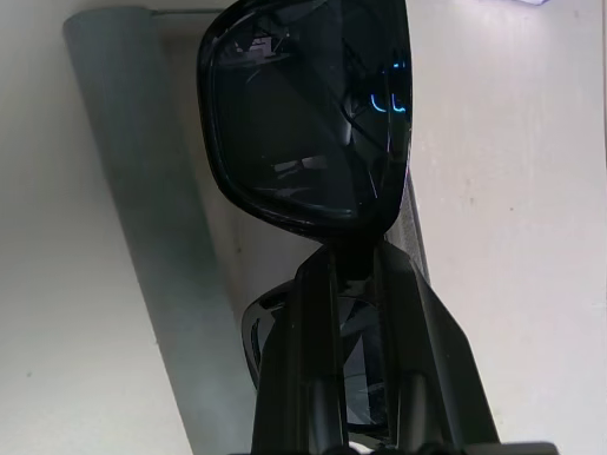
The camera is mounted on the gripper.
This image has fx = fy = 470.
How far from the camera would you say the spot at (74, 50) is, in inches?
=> around 5.6 in
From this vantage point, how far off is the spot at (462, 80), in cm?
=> around 23.6 cm
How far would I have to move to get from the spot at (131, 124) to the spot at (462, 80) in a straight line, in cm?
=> around 16.9 cm
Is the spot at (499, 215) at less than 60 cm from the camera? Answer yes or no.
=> yes
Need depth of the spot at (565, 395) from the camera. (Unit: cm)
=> around 28.6 cm
